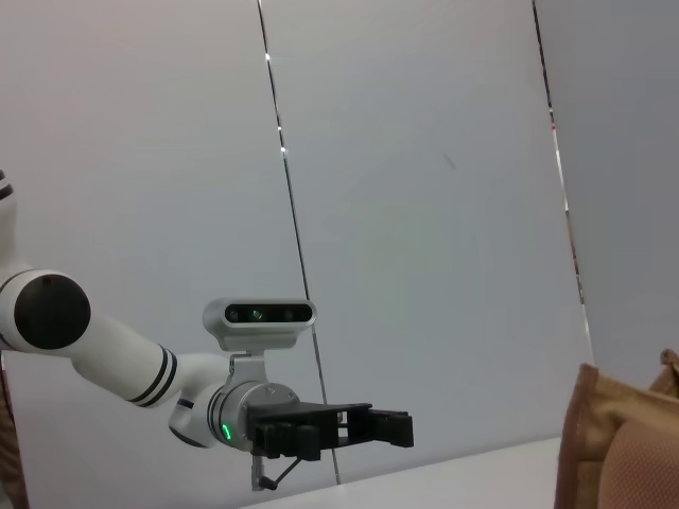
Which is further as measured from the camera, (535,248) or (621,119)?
(535,248)

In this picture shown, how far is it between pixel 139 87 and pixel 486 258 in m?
0.523

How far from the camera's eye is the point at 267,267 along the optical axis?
86.2cm

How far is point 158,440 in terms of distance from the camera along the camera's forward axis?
833mm

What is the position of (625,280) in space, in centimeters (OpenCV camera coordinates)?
(35.6, 3.1, 82.8)

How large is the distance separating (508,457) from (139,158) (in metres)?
0.639

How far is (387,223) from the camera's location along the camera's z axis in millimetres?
890

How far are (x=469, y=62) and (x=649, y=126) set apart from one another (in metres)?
0.280

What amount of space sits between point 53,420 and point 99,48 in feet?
1.560

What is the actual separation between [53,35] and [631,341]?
83.6 centimetres

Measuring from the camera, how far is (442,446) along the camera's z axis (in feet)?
2.935

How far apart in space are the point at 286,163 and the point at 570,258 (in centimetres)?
43.1

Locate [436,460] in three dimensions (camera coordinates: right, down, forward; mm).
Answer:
(124, 283, 893)

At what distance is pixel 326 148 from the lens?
2.880 ft

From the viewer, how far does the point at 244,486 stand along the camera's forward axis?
85.2 cm

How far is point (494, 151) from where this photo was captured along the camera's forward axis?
0.923 meters

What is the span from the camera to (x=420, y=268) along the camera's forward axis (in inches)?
35.27

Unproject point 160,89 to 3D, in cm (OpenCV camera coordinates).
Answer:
(-24.3, -21.8, 84.5)

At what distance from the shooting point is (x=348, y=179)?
0.882 meters
